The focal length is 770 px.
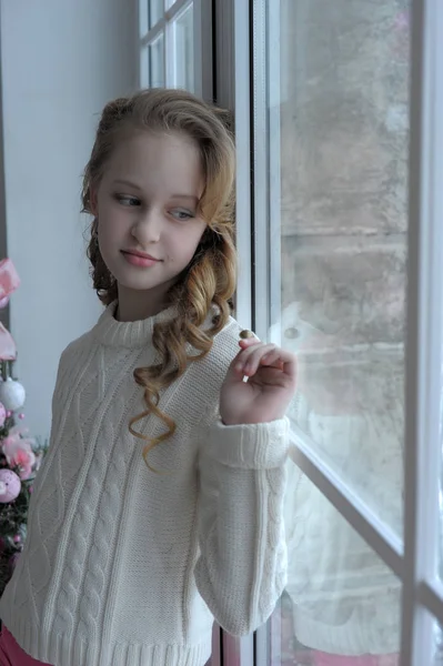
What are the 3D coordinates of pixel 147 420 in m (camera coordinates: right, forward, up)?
(-0.10, 1.04, -0.12)

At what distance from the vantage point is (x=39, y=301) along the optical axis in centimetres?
211

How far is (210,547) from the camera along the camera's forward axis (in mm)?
960

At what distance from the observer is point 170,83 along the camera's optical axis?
1.65 meters

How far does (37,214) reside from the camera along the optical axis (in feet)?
6.80

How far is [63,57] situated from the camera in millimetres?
2025

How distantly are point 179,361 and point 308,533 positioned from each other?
0.29 m

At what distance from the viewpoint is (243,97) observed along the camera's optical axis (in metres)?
1.15

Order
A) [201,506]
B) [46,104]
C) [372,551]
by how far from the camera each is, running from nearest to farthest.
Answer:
[372,551], [201,506], [46,104]

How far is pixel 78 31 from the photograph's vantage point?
2023mm

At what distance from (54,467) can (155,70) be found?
1137 millimetres

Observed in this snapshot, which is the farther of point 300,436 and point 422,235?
point 300,436

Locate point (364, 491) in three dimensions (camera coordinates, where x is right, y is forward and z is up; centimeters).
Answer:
(15, 81, -17)

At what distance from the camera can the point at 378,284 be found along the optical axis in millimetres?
767

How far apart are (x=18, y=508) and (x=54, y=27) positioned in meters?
1.24

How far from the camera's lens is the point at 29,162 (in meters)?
2.05

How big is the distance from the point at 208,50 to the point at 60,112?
3.00 ft

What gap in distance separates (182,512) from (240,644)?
0.32m

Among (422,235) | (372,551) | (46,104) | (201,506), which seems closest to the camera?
(422,235)

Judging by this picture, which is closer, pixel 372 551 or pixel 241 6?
pixel 372 551

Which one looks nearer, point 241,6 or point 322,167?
point 322,167

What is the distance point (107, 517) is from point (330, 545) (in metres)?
0.31

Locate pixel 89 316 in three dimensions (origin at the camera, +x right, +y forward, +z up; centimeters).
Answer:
(-37, 214, 5)
